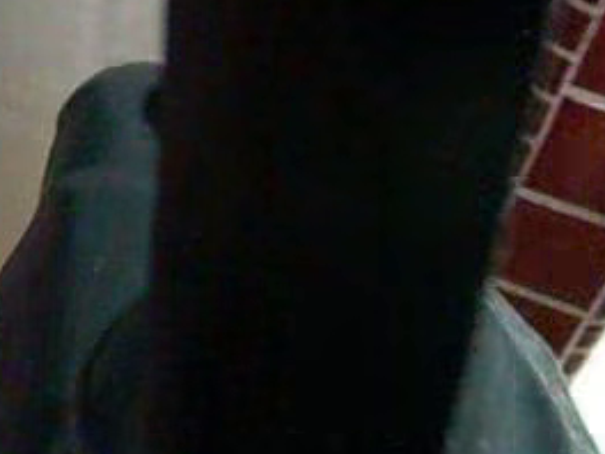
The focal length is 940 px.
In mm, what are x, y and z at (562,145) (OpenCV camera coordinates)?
(97, -32, 371)

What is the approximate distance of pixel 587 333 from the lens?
433 millimetres

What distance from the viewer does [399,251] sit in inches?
2.11

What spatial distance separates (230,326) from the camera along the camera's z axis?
0.183ft

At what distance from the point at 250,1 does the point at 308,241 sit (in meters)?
0.014

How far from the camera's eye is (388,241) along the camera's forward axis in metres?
0.053

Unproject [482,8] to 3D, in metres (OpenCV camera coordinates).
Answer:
(0.009, -0.012, 0.050)

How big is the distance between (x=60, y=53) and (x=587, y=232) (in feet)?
0.781

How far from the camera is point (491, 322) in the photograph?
7.2 cm

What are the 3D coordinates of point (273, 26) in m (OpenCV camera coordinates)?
(-0.001, -0.011, 0.049)

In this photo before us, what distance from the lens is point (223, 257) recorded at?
5.4 centimetres

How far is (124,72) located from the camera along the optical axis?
0.091 metres

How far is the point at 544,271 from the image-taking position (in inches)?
16.32

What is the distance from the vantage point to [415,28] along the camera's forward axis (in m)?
0.050
